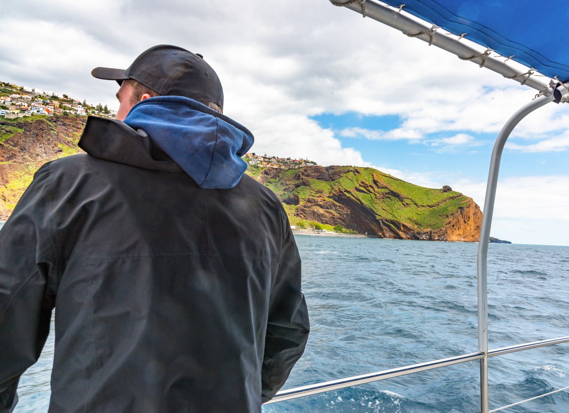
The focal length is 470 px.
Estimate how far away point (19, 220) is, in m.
0.77
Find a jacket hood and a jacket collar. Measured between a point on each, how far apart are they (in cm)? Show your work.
Jacket hood: pixel (194, 138), depth ≈ 84.9 cm
Jacket collar: pixel (124, 144), depth ≈ 80.9 cm
Offset across the image ≈ 11.6 cm
Depth offset = 84.9 - 80.9 = 4.0 cm
Distance = √(offset across the image² + depth offset²) = √(11.6² + 4.0²) = 12.3 cm
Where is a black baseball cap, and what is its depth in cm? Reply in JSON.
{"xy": [171, 74], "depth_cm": 97.3}
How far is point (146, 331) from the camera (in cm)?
77.1
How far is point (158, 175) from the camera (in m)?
0.85
